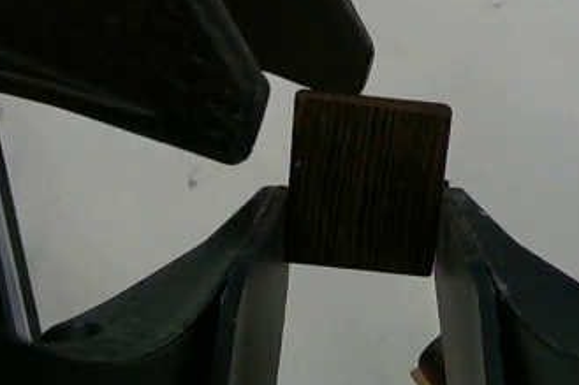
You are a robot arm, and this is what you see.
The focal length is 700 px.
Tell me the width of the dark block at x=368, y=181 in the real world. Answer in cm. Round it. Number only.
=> 3
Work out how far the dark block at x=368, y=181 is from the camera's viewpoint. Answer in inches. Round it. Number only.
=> 5
